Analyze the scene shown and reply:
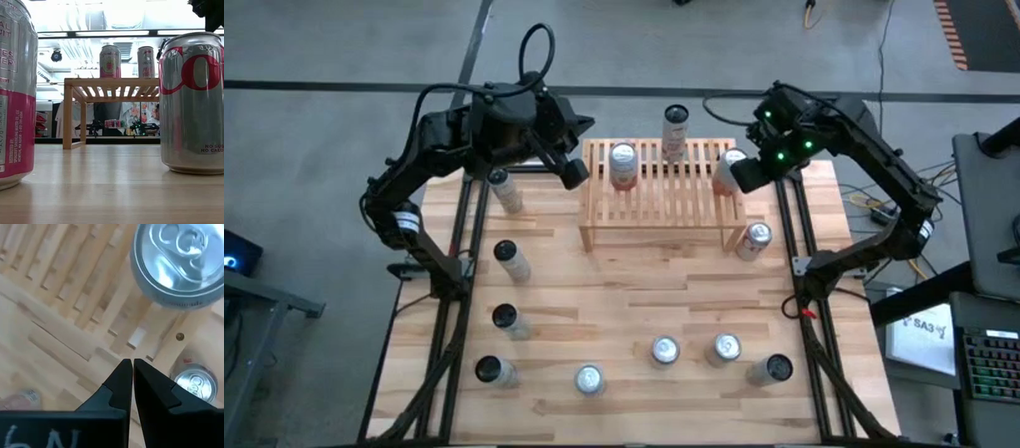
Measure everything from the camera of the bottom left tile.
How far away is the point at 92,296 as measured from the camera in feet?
0.800

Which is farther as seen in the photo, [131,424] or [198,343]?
[131,424]

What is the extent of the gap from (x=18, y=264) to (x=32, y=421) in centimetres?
28.1

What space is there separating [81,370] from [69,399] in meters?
0.077

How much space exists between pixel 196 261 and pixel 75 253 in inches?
7.05

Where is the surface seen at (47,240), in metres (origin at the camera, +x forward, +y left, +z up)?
(0.254, 0.081, 0.121)

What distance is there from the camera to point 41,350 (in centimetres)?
47.1

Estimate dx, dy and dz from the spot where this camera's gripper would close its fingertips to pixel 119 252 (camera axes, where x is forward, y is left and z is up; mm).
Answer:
(119, 5, 113)

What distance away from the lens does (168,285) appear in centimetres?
10.5

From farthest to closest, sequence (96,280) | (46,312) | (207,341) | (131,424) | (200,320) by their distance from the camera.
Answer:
1. (46,312)
2. (131,424)
3. (207,341)
4. (96,280)
5. (200,320)

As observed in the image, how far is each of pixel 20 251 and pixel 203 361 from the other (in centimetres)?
34.5

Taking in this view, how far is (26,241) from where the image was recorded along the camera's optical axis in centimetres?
26.1

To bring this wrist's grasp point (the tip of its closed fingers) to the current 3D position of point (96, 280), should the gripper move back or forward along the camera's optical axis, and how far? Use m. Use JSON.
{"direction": "forward", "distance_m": 0.132}

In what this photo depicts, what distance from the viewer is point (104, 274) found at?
23.6 cm

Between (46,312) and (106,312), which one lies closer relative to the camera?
(106,312)

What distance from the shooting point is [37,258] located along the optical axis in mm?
260

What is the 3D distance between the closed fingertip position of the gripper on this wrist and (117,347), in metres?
0.132

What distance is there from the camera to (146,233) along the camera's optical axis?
103mm

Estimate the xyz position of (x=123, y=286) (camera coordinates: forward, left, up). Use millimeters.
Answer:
(231, -13, 56)

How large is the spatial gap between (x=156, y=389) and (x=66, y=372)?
0.411 m

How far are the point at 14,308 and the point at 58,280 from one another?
28.0 centimetres

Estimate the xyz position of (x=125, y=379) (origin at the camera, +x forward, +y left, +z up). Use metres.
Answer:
(0.078, -0.005, -0.017)

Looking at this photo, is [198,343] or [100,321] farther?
[198,343]

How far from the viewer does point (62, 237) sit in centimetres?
24.7

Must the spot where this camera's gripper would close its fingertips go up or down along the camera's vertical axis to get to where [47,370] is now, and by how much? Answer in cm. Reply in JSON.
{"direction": "down", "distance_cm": 6.2}

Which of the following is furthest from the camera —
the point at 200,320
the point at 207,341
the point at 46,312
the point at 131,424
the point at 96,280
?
the point at 46,312

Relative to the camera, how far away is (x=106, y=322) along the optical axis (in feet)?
0.794
